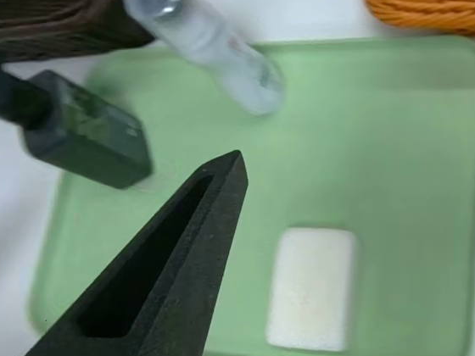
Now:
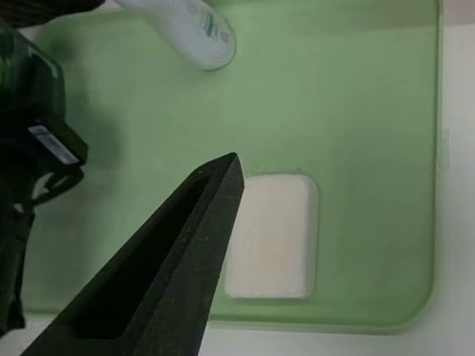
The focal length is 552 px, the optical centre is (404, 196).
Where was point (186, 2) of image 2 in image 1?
[246, 58]
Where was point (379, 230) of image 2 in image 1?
[418, 289]
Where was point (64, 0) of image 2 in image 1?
[122, 38]
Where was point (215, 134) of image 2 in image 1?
[261, 179]
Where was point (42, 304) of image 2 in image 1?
hidden
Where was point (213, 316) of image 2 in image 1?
out of view
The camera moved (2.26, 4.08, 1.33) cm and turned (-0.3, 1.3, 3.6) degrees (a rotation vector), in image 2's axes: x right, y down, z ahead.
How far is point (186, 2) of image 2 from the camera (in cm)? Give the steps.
Same point in image 1: (246, 58)
Lens distortion: small
Corrected for the turn = (246, 58) rotated by (0.3, -1.3, -3.6) degrees = (224, 65)
Shift in y = 65 - 2 = 63 px
Pixels from centre = 65 - 196 = -131 px
Depth = (focal length * move down - pixels from centre * move ahead) / shift = (552 * 4.08 - (-131) * 1.33) / 63 = (2252.16 - (-174.23)) / 63 = 2426.39 / 63 = 38.5 cm
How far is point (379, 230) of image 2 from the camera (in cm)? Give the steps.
Same point in image 1: (418, 289)
Lens distortion: small
Corrected for the turn = (418, 289) rotated by (0.3, -1.3, -3.6) degrees = (411, 285)
Shift in y = 285 - 230 = 55 px
Pixels from centre = 285 - 196 = 89 px
Depth = (focal length * move down - pixels from centre * move ahead) / shift = (552 * 4.08 - 89 * 1.33) / 55 = (2252.16 - 118.37) / 55 = 2133.79 / 55 = 38.8 cm
